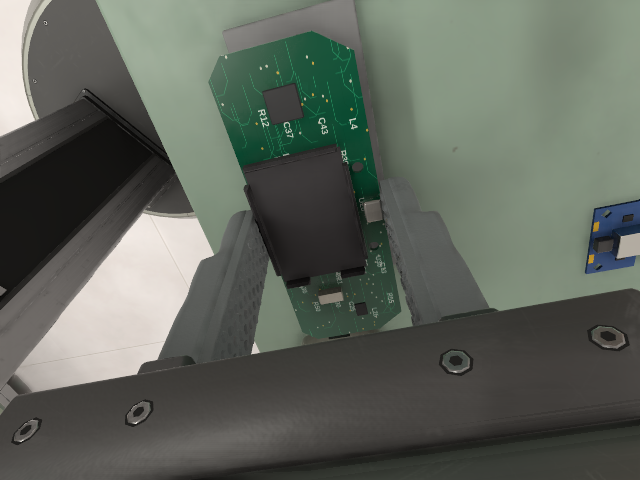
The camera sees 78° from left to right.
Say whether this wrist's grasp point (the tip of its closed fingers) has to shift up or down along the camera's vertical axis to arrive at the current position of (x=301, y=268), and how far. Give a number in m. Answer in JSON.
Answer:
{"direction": "down", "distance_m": 0.021}

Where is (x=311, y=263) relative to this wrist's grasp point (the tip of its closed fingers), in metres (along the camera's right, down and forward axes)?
(-0.004, 0.019, 0.008)

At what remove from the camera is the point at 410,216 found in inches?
4.58

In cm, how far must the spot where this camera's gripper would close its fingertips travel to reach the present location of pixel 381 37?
8.2

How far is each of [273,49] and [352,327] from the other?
0.389ft

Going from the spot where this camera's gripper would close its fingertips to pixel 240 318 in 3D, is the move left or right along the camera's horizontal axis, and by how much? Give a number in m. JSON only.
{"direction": "left", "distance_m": 0.023}

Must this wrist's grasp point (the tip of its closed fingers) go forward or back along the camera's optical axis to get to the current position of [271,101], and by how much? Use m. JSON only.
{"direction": "back", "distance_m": 0.027}

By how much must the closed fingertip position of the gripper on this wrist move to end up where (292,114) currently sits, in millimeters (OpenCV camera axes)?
(-10, -32, -25)

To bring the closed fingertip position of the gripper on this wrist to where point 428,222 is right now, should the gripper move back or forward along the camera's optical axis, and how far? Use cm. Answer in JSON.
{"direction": "back", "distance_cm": 4.1}

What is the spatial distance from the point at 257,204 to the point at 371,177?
0.043 meters

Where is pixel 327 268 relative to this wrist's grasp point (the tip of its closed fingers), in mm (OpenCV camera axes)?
(2, 21, 10)

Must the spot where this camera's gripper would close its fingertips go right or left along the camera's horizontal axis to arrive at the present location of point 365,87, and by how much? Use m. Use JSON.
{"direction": "right", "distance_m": 0.019}

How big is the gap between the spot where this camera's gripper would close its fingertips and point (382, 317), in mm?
57

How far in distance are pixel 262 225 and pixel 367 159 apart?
0.045 meters

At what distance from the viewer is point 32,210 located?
1.705ft

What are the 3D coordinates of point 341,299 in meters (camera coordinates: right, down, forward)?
(0.009, 0.025, 0.166)

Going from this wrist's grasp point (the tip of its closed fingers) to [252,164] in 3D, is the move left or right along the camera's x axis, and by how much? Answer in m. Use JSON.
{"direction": "left", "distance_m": 0.024}

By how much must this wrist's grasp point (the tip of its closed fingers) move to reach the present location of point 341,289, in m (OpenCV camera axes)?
(0.008, 0.030, 0.014)

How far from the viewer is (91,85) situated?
29.69 inches

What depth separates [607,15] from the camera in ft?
0.534
